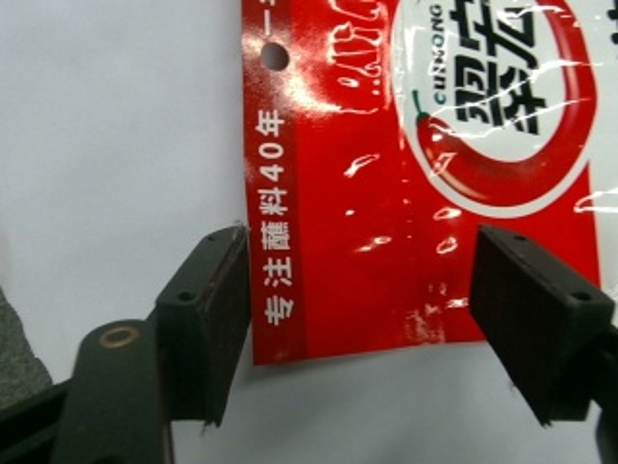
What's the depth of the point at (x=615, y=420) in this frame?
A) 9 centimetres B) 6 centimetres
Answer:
B)
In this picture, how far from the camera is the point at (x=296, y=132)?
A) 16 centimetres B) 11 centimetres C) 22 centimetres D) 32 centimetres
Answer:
B)
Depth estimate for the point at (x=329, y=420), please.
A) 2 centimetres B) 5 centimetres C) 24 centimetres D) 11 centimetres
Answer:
D)
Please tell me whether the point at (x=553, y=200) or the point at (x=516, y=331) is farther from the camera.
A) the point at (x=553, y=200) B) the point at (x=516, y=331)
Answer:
A)
